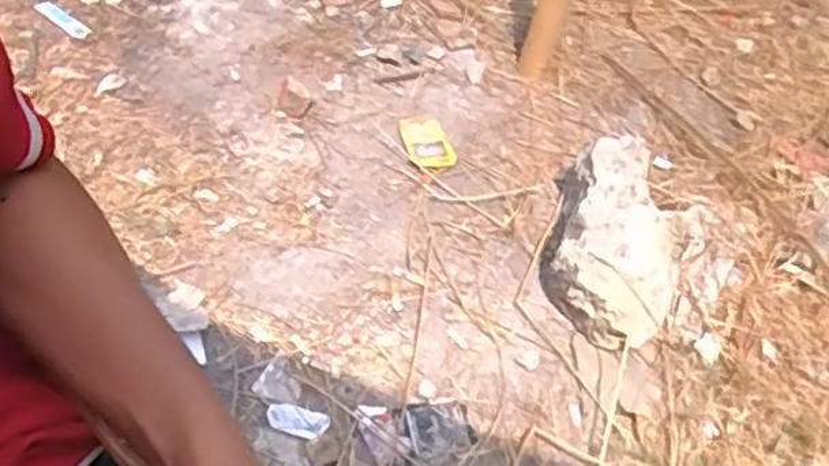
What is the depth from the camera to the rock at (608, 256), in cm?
108.2
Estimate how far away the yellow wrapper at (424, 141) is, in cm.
120.6
